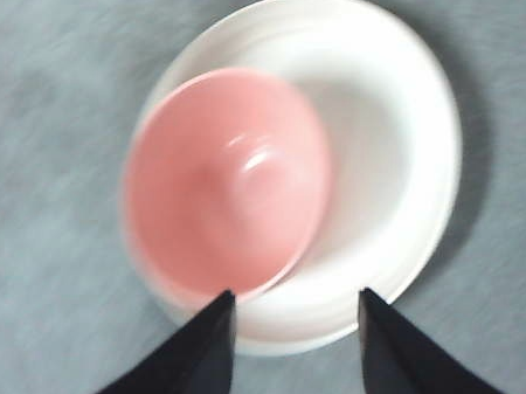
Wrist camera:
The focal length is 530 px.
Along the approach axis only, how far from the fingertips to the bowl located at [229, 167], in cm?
19.1
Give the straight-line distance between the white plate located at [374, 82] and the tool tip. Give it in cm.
19.0
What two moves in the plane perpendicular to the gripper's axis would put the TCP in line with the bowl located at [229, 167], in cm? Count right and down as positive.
-3.9, 3.4
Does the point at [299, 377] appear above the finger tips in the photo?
no
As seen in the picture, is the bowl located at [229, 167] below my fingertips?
no
